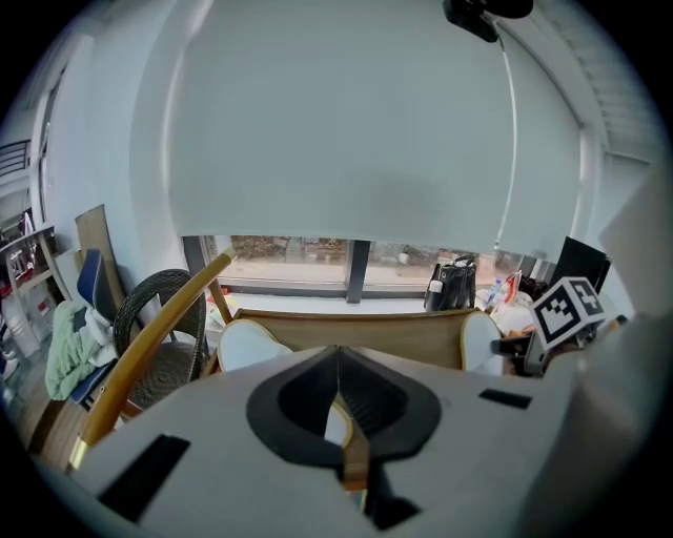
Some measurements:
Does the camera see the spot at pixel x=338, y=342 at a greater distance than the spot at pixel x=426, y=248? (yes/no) No.
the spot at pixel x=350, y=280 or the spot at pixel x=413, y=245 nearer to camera The spot at pixel x=413, y=245.
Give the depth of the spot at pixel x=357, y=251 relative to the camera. 73.3 centimeters.
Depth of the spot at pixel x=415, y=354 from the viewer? 27.6 centimeters.
